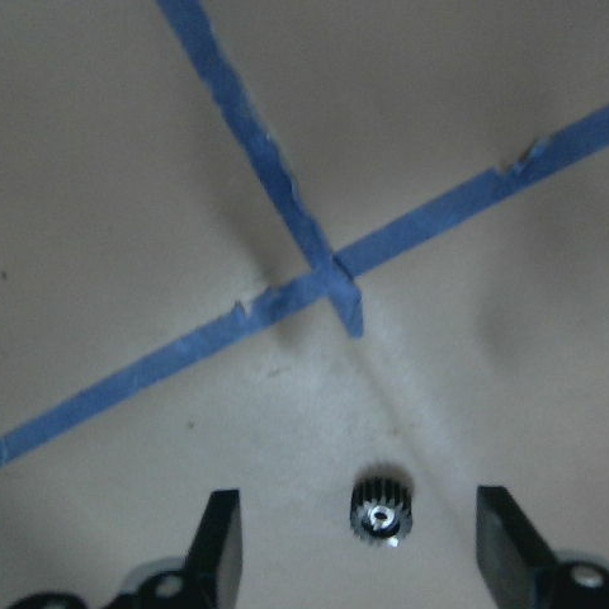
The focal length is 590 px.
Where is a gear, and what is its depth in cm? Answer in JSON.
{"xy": [379, 501], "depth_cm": 20.0}
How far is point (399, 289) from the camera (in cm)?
17.8
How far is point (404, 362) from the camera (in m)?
0.187
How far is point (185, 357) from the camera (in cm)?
19.2
